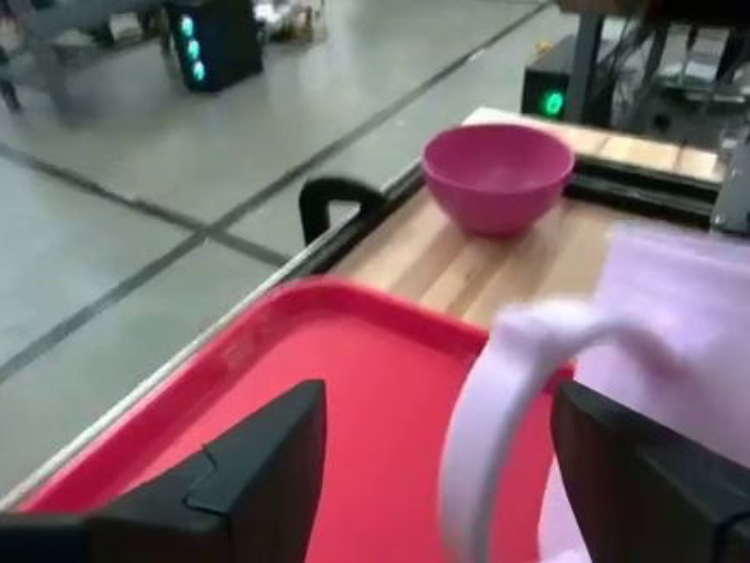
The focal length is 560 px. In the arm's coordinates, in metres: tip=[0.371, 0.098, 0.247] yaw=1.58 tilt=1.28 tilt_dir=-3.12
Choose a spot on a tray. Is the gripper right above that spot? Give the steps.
Tray: at (326, 332)
Where the gripper would land: below the picture
Offset right in the picture ≈ -0.078 m
Offset up in the picture ≈ 0.296 m
Picture right, in the arm's axes = (cos(yaw), sin(yaw)) = (cos(1.58), sin(1.58)) = (-0.009, 1.000)
Picture up, in the arm's axes = (-sin(yaw), cos(yaw)) = (-1.000, -0.009)
Move = offset right × picture right + offset up × picture up = -0.078 × (-0.009, 1.000) + 0.296 × (-1.000, -0.009) = (-0.295, -0.081) m
Goal = tip + move = (0.371, 0.098) + (-0.295, -0.081) = (0.076, 0.017) m
Distance to move = √((-0.295)² + (-0.081)²) = 0.306 m
Lined up (within 0.02 m)? 0.306 ≥ 0.02, so no
